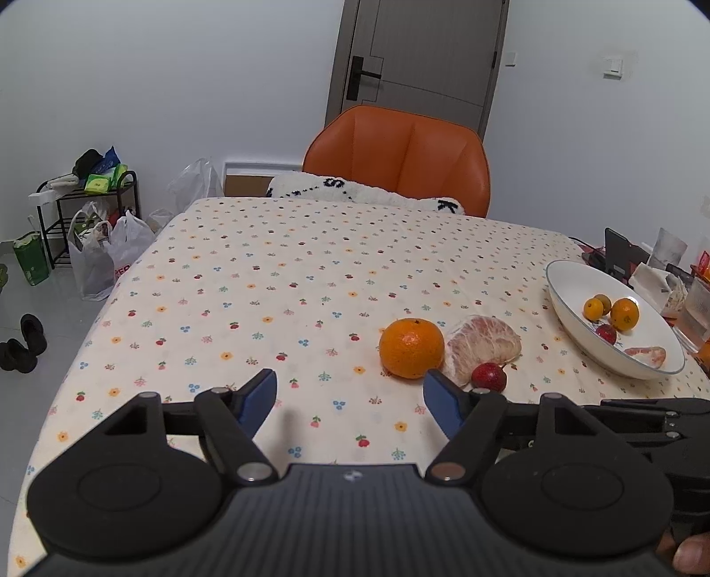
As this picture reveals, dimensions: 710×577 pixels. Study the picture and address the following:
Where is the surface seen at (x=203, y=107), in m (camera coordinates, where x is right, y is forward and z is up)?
(-0.733, 1.316, 0.935)

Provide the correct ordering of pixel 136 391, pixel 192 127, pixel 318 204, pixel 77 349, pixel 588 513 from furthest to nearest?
1. pixel 192 127
2. pixel 77 349
3. pixel 318 204
4. pixel 136 391
5. pixel 588 513

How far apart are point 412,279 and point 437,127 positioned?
0.639 metres

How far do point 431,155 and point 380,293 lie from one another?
2.046ft

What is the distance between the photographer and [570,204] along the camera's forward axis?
3.490 ft

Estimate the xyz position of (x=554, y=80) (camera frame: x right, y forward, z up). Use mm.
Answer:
(891, 1012, 950)

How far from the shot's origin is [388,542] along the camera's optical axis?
0.042 m

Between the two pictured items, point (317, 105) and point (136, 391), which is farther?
point (317, 105)

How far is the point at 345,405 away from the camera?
7.46 inches

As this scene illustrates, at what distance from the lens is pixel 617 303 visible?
295 mm

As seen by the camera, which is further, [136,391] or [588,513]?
[136,391]

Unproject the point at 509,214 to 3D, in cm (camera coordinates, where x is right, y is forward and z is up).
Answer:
(76.8, 145.4, 40.3)

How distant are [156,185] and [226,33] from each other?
882mm

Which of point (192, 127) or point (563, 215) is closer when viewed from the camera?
point (563, 215)

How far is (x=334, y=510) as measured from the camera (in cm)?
4.9

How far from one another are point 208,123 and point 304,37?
2.088 ft

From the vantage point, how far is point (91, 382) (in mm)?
158

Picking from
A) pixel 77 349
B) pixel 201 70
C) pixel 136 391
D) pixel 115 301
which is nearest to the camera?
pixel 136 391

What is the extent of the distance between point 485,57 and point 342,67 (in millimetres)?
804

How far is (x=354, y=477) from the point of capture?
58mm

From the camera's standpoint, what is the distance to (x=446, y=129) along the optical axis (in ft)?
2.495

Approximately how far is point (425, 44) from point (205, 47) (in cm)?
109.2

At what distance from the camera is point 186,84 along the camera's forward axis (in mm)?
1220
